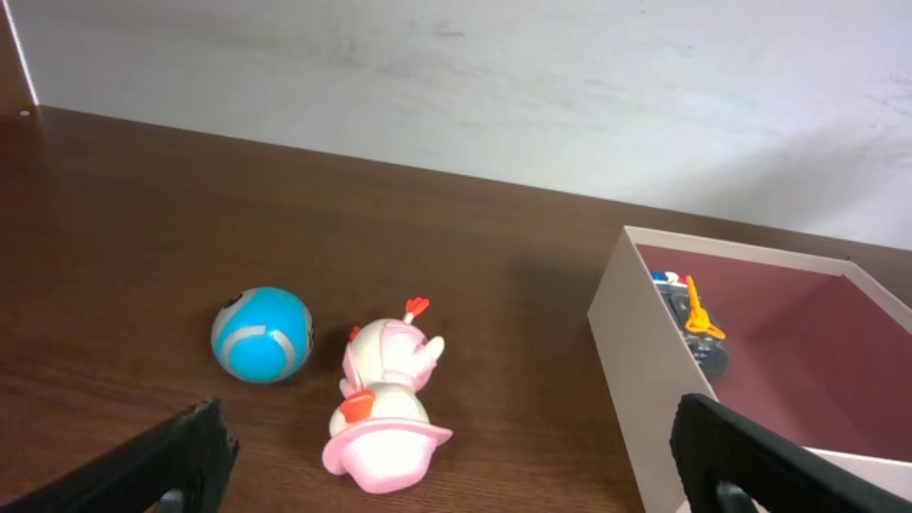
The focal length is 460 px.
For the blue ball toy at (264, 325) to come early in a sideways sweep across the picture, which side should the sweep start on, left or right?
Left.
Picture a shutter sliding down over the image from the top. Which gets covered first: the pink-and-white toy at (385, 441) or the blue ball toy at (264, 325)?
The blue ball toy.
